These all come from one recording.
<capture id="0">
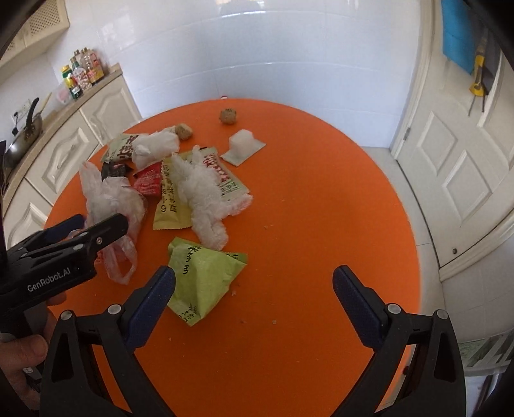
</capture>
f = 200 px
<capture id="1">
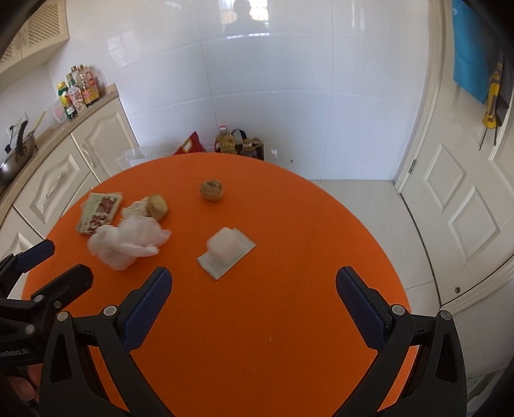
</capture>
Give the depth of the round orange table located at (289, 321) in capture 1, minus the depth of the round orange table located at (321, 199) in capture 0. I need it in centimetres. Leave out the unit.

-4.3

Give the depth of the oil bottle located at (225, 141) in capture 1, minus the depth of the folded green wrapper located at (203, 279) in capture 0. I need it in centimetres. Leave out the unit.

80.2

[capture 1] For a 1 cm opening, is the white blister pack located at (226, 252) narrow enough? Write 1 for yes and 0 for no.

0

